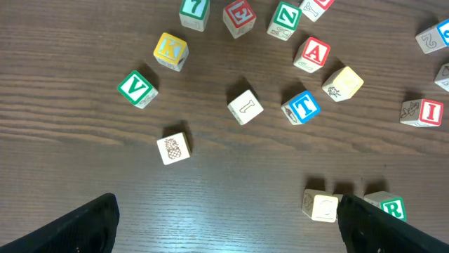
Q1. Would sliding the red-faced cube near (313, 50) a little rightward in the image bring it nearer to the white picture cube near (245, 107)?
A1. No.

Q2. In the camera's image, would moving the yellow-faced cube near (344, 83) straight to the left head it toward the white picture cube near (245, 107)?
A2. Yes.

